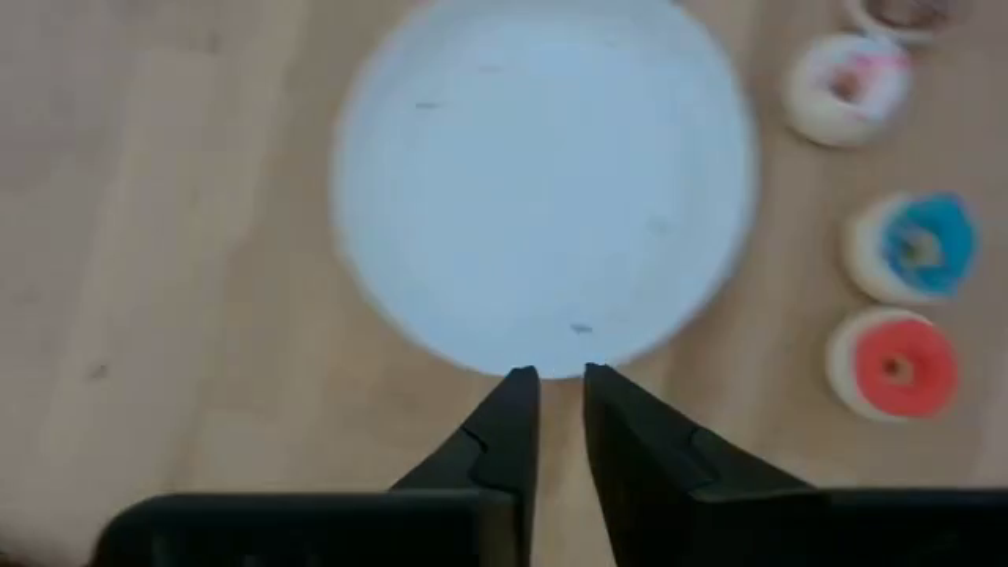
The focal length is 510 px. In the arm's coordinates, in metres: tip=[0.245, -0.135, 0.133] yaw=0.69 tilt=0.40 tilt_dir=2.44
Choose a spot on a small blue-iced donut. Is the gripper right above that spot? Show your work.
Small blue-iced donut: pixel (907, 238)
Where the gripper would land: (552, 341)
Gap right in the picture ≈ 0.158 m
Gap up in the picture ≈ 0.045 m
Picture right, in the arm's axes = (cos(yaw), sin(yaw)) = (cos(0.69), sin(0.69)) = (0.771, 0.637)
Picture up, in the arm's axes = (-sin(yaw), cos(yaw)) = (-0.637, 0.771)
Move = gap right × picture right + gap up × picture up = 0.158 × (0.771, 0.637) + 0.045 × (-0.637, 0.771) = (0.093, 0.135) m
New position = tip + move = (0.245, -0.135) + (0.093, 0.135) = (0.338, 0.000) m
Distance to move = √(0.093² + 0.135²) = 0.164 m
Lined up (within 0.02 m)? 0.164 ≥ 0.02, so no
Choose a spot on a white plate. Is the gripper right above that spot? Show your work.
White plate: pixel (544, 164)
Where the gripper would land: (552, 341)
Gap right in the picture ≈ -0.003 m
Gap up in the picture ≈ 0.086 m
Picture right, in the arm's axes = (cos(yaw), sin(yaw)) = (cos(0.69), sin(0.69)) = (0.771, 0.637)
Picture up, in the arm's axes = (-sin(yaw), cos(yaw)) = (-0.637, 0.771)
Move = gap right × picture right + gap up × picture up = -0.003 × (0.771, 0.637) + 0.086 × (-0.637, 0.771) = (-0.057, 0.064) m
New position = tip + move = (0.245, -0.135) + (-0.057, 0.064) = (0.188, -0.071) m
Distance to move = √((-0.057)² + 0.064²) = 0.086 m
Lined up (within 0.02 m)? 0.086 ≥ 0.02, so no
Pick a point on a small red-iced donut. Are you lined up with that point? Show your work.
Small red-iced donut: pixel (890, 356)
Where the gripper would land: (552, 341)
Gap right in the picture ≈ 0.148 m
Gap up in the picture ≈ -0.007 m
Picture right, in the arm's axes = (cos(yaw), sin(yaw)) = (cos(0.69), sin(0.69)) = (0.771, 0.637)
Picture up, in the arm's axes = (-sin(yaw), cos(yaw)) = (-0.637, 0.771)
Move = gap right × picture right + gap up × picture up = 0.148 × (0.771, 0.637) + (-0.007) × (-0.637, 0.771) = (0.119, 0.089) m
New position = tip + move = (0.245, -0.135) + (0.119, 0.089) = (0.364, -0.046) m
Distance to move = √(0.119² + 0.089²) = 0.149 m
Lined up (within 0.02 m)? 0.149 ≥ 0.02, so no
